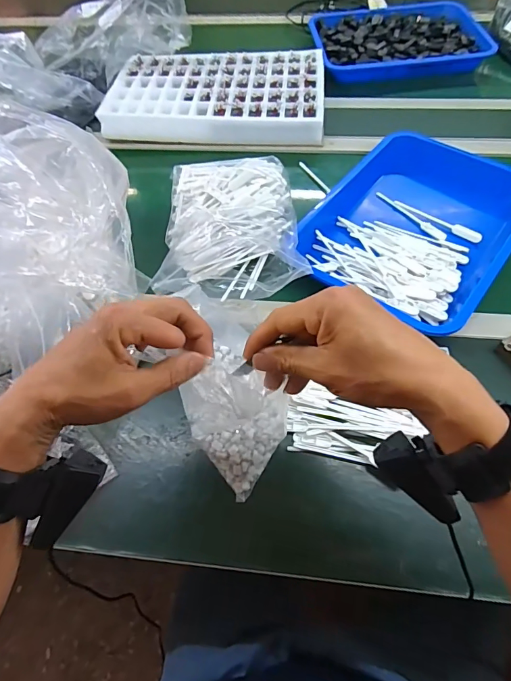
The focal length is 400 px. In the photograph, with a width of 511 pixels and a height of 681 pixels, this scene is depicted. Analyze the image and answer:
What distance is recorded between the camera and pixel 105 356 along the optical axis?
0.27m

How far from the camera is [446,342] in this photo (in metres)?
0.52

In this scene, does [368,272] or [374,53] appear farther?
[374,53]

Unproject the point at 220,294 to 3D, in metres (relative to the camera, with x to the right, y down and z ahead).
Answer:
(-0.049, -0.065, 0.571)

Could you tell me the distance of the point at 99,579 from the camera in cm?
107.2

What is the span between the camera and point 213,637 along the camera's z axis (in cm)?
50.7

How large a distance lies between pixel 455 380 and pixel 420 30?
991mm

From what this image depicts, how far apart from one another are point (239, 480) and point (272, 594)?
0.628 feet

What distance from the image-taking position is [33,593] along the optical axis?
103.8cm

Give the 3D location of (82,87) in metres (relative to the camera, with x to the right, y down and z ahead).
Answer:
(-0.347, -0.507, 0.809)

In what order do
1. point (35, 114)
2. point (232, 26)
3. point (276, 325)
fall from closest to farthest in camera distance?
point (276, 325) < point (35, 114) < point (232, 26)

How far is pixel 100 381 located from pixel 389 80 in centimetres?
89.6

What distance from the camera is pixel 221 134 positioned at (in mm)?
755

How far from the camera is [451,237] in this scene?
0.62 meters

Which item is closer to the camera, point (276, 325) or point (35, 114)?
point (276, 325)

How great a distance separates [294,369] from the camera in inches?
11.89

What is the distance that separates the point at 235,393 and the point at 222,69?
0.72 m

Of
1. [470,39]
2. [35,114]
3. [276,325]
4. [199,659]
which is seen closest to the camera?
[276,325]

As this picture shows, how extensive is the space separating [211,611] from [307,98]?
0.85 meters

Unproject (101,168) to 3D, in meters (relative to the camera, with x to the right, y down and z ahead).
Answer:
(-0.168, -0.187, 0.439)

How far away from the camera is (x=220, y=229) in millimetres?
608

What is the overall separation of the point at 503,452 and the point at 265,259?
16.87 inches

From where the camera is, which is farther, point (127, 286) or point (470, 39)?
point (470, 39)
